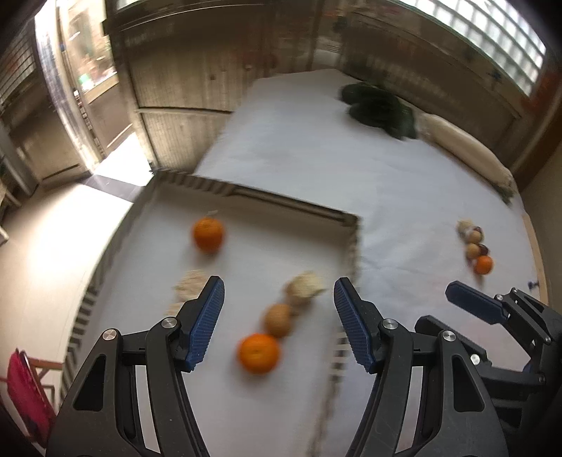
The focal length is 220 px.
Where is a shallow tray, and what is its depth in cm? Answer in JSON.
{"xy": [292, 204], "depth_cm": 20.5}
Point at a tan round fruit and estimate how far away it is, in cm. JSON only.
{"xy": [278, 319], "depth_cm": 15.3}
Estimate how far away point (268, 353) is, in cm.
13.8
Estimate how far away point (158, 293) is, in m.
0.174
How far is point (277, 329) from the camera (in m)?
0.152
